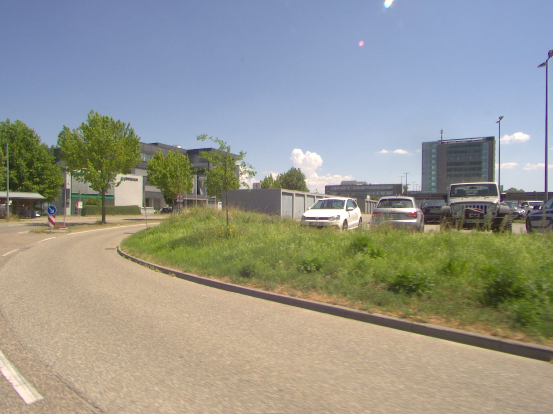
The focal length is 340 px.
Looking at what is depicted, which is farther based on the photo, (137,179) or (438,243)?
(137,179)

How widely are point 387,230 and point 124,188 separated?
56.0 m

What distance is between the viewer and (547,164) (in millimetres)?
21886

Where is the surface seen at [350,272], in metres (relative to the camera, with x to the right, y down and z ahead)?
(1.48, 1.26, 6.82)

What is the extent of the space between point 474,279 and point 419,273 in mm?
1105

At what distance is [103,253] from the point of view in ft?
44.0

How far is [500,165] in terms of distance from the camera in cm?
3719

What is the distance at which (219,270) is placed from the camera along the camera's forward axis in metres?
8.09

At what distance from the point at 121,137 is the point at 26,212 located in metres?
16.7

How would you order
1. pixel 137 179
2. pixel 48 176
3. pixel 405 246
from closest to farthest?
pixel 405 246 → pixel 48 176 → pixel 137 179

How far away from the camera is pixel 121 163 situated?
3118 centimetres

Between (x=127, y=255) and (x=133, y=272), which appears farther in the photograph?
(x=127, y=255)

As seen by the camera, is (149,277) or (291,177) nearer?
(149,277)

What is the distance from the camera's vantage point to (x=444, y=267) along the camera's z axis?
6.64 meters

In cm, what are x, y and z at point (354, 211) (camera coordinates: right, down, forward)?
(313, 17, 1364)

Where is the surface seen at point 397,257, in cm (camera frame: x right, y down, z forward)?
(265, 107, 747)

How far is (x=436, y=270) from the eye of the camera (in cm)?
655

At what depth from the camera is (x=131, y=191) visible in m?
59.4

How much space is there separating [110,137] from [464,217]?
27496 mm

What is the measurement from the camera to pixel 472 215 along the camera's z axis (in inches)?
404

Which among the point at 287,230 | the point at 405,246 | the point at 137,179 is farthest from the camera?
the point at 137,179

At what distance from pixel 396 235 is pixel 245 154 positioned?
6.17m

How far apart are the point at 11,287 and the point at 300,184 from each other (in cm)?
7420
